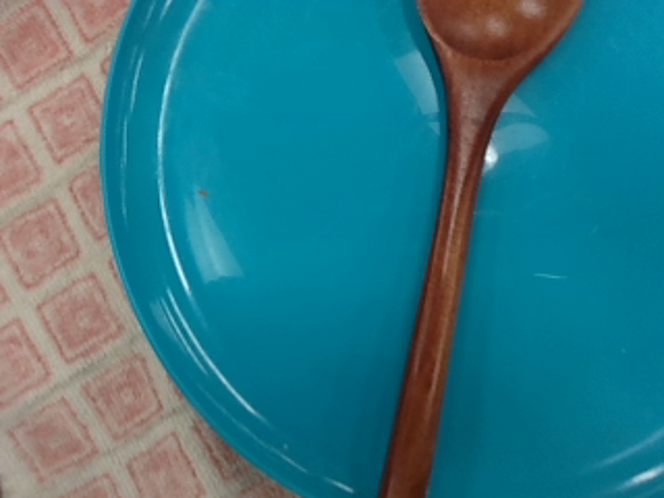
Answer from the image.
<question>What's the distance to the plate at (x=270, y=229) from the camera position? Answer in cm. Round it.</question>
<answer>about 15 centimeters</answer>
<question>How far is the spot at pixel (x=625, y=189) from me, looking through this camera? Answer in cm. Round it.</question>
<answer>about 15 centimeters</answer>
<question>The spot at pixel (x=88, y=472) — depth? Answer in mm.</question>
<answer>about 163 millimeters</answer>
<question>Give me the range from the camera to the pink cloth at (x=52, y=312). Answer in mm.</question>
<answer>about 163 millimeters</answer>
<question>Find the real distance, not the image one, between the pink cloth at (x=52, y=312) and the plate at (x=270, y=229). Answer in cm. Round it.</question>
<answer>about 6 centimeters</answer>
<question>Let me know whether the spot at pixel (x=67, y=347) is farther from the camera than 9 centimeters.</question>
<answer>yes</answer>
